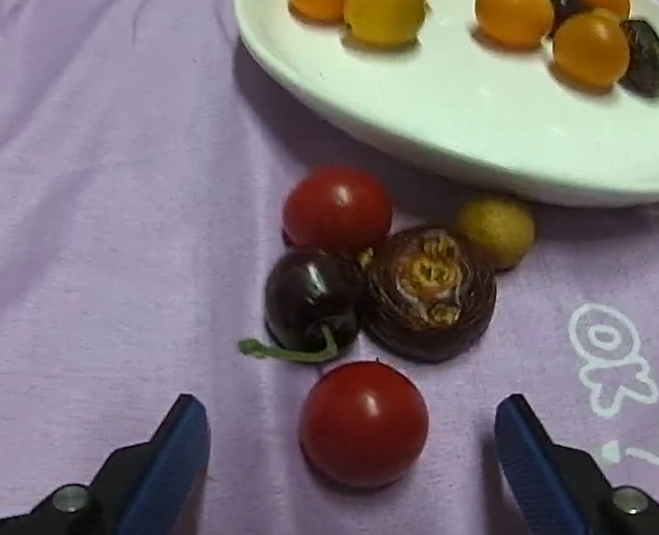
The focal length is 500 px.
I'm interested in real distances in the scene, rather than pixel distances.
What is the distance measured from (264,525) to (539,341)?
0.315ft

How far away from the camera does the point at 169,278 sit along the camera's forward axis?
0.494ft

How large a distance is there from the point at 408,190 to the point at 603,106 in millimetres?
115

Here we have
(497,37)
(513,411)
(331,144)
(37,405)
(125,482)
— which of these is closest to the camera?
(125,482)

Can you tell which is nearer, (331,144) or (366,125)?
(366,125)

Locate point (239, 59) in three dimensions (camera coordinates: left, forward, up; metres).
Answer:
(0.043, 0.219, 0.099)

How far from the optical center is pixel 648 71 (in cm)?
19.5

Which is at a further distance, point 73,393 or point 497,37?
point 497,37

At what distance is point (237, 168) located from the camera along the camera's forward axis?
0.583 ft

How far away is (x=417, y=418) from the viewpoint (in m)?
0.106

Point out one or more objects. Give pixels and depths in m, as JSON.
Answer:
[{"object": "cherry tomato", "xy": [365, 425], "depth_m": 0.103}, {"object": "desk", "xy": [27, 178], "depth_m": 0.175}]

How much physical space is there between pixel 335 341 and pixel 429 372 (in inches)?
1.18

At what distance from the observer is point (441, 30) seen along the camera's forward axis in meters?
0.228

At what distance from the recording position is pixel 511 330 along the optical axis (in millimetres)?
144

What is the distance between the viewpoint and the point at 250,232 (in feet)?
0.527

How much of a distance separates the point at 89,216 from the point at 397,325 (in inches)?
4.54

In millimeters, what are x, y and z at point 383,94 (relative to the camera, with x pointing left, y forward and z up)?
(-22, 196, 72)

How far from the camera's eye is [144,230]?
0.161 meters
